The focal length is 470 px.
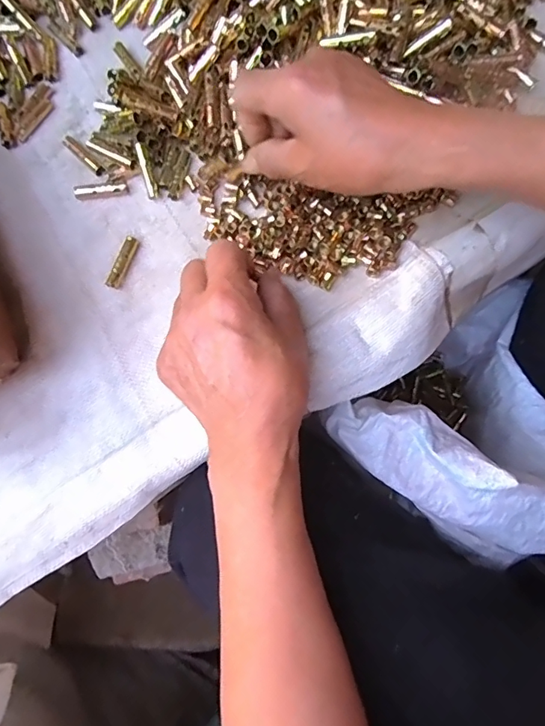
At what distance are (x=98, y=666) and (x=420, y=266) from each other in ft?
2.014

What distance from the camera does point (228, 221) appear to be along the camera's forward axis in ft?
1.104

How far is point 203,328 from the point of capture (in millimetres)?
256

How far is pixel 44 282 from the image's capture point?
33.9 centimetres

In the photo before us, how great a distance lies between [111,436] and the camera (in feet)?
1.004

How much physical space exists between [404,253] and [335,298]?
59mm

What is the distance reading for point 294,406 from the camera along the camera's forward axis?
25.2cm

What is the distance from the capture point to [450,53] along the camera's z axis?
34.3 cm

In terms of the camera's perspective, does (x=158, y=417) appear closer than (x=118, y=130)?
Yes

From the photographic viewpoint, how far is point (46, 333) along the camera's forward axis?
33.0cm

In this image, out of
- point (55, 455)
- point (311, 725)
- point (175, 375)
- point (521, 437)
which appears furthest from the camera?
point (521, 437)

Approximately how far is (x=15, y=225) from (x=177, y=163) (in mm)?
131

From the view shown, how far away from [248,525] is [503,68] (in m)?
0.361

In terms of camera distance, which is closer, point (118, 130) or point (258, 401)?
point (258, 401)

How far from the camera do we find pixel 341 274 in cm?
32.5

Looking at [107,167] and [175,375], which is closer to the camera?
[175,375]

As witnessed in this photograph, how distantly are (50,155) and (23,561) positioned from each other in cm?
30.1

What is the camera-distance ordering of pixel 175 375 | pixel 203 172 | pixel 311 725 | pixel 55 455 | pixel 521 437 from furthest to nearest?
pixel 521 437 > pixel 203 172 > pixel 55 455 > pixel 175 375 > pixel 311 725

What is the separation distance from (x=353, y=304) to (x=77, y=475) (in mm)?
217

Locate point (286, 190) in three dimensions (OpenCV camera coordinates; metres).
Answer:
(0.010, -0.122, 0.329)

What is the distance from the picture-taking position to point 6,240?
1.146ft

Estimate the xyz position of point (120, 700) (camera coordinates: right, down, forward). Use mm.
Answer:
(-188, 415, 573)

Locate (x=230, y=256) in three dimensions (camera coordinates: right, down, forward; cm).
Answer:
(-2.4, -6.1, 26.8)
